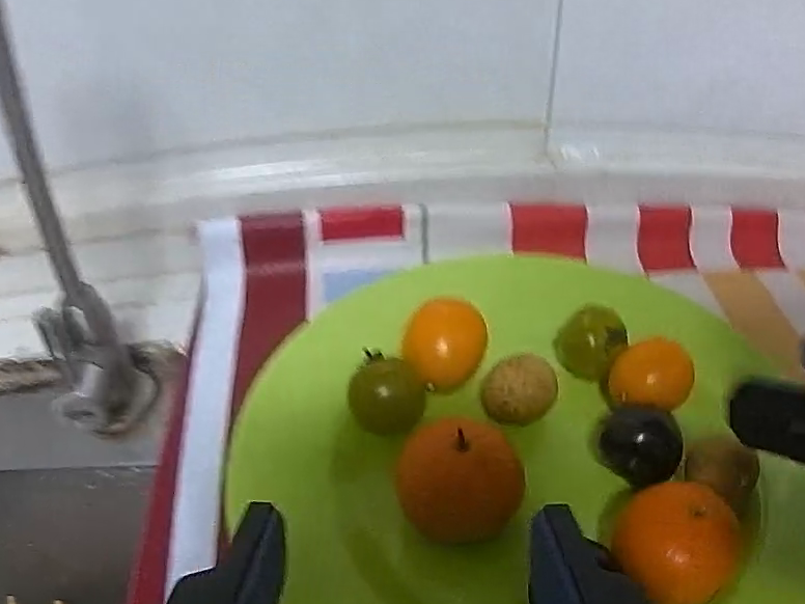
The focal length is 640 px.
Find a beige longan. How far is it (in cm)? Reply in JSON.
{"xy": [519, 389], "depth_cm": 22.5}
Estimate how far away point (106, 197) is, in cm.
29.1
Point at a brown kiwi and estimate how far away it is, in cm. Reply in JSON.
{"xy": [723, 468], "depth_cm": 19.0}
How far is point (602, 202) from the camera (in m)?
0.32
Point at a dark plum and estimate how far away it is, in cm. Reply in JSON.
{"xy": [639, 443], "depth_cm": 19.9}
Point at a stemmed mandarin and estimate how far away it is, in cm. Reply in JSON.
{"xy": [460, 479], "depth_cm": 18.3}
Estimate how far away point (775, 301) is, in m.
0.30
